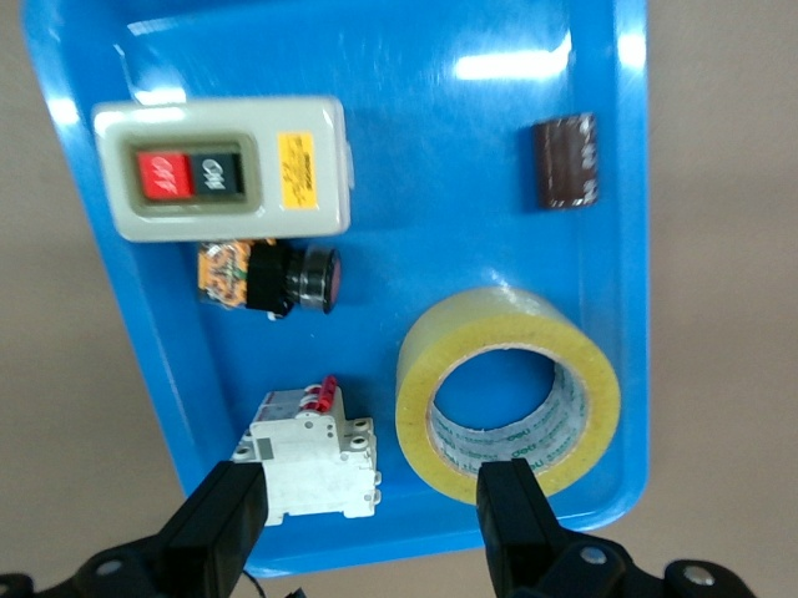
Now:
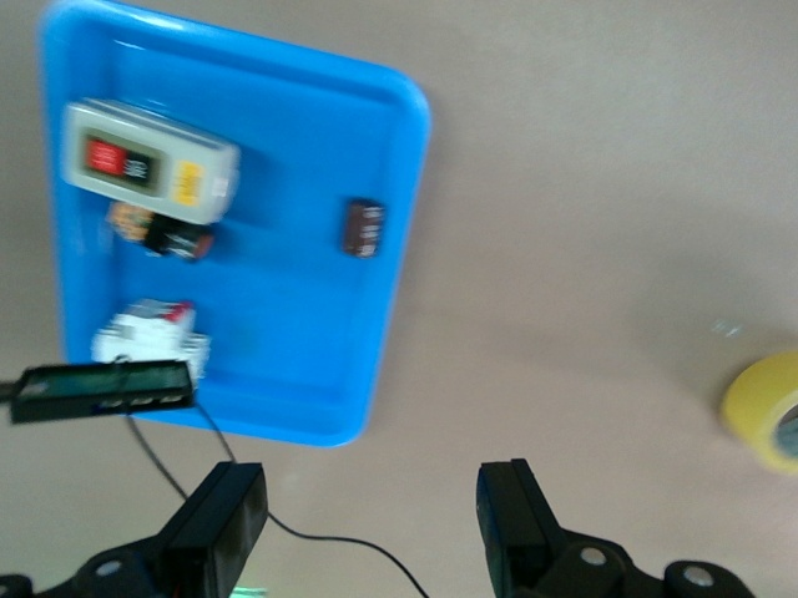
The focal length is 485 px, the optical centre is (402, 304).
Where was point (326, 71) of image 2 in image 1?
out of view
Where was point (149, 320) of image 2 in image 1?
[290, 420]
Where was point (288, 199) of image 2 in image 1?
[433, 167]
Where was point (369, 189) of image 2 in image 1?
[554, 101]
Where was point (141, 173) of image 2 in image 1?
[220, 182]
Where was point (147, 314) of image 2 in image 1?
[286, 412]
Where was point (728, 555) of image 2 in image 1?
out of view
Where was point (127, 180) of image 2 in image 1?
[206, 199]
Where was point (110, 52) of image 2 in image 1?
[125, 43]
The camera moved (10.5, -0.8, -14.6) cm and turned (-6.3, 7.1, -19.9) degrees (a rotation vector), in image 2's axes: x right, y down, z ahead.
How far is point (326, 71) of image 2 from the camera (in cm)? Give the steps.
Match in image 1: out of view, so can't triangulate
Depth ≈ 33.2 cm
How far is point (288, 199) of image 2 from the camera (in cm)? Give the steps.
Match in image 1: (433, 167)
Lens distortion: small
Without the rotation = (433, 167) rotated by (6.3, -7.1, 19.9) degrees = (430, 119)
Parallax in x = 430 - 288 = 142 px
Pixels from centre = 430 - 402 = 28 px
Depth = (focal length * move right - pixels from centre * move ahead) / parallax = (485 * 10.5 - 28 * (-14.6)) / 142 = (5092.5 - (-408.8)) / 142 = 5501.3 / 142 = 38.7 cm
